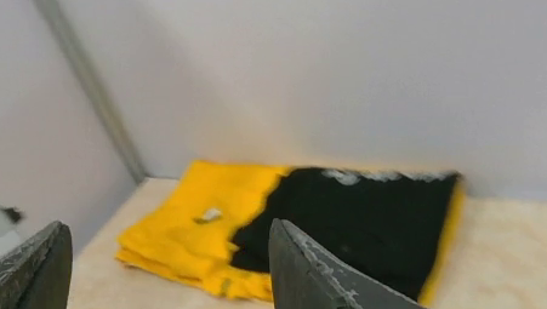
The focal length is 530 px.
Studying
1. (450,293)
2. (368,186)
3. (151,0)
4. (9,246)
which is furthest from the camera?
(151,0)

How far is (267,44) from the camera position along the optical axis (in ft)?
2.57

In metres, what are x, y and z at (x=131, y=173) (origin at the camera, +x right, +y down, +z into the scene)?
(-0.303, 0.041, 1.090)

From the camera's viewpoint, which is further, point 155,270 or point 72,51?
point 72,51

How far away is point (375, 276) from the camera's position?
0.64 metres

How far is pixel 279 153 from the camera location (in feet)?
2.96

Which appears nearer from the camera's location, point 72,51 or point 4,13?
point 4,13

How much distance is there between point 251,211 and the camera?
2.739 ft

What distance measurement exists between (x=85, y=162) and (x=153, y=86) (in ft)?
0.70

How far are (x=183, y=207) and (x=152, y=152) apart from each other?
195 mm

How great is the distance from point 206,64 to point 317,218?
31.0 centimetres

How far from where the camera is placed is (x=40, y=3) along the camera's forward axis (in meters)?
0.89

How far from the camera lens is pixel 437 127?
74.6cm

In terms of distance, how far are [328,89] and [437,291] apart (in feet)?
1.01

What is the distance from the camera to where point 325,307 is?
0.10 meters

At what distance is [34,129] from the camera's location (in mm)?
894

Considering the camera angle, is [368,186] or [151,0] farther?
[151,0]

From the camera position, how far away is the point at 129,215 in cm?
97.8

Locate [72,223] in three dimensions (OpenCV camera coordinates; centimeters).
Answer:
(-38.7, 13.4, 96.5)

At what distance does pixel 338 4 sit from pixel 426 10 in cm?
10.6

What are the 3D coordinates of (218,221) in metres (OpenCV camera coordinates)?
(-0.089, 0.107, 0.843)

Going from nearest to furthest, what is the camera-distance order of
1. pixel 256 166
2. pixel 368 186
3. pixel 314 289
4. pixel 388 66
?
pixel 314 289 < pixel 388 66 < pixel 368 186 < pixel 256 166

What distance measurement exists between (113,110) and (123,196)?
0.600ft
